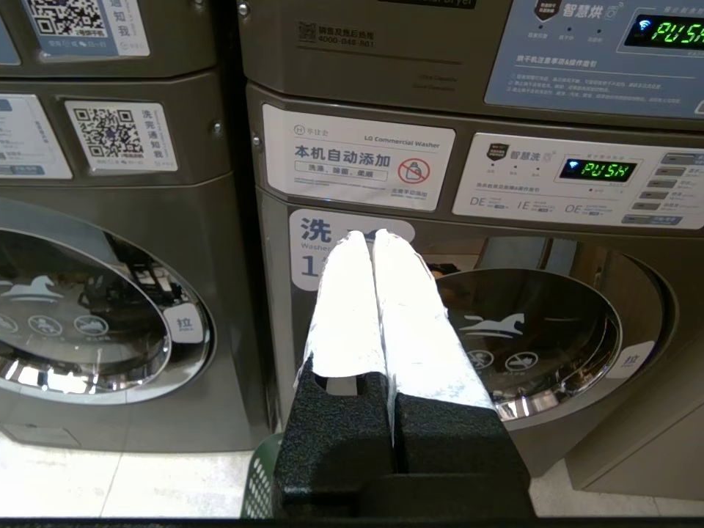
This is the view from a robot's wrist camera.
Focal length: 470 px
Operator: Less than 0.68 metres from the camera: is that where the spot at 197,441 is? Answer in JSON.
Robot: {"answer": false}
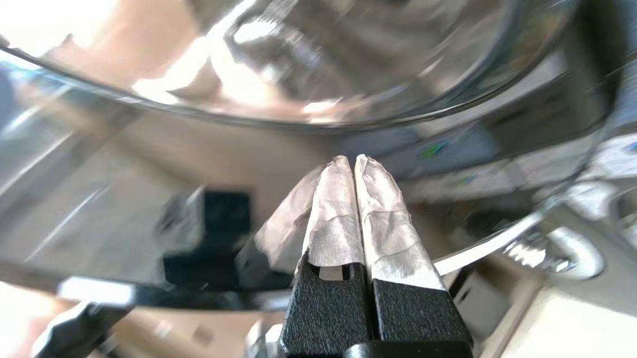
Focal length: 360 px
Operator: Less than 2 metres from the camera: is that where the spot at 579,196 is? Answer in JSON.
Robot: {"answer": true}
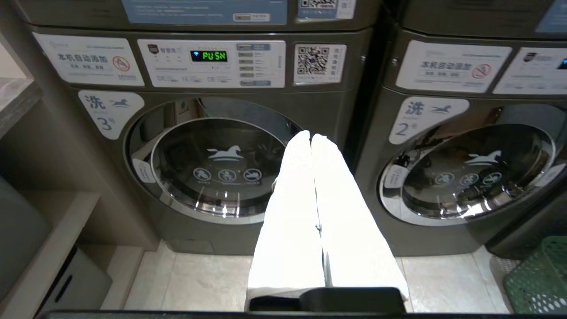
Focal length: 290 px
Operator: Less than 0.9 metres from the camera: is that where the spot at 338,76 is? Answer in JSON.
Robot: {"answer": true}
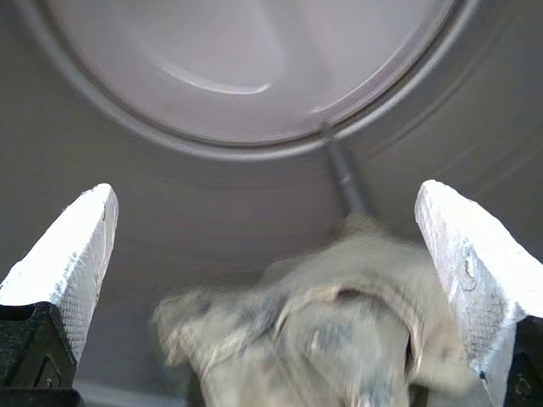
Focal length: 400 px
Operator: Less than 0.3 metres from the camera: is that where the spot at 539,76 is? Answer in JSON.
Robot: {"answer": false}
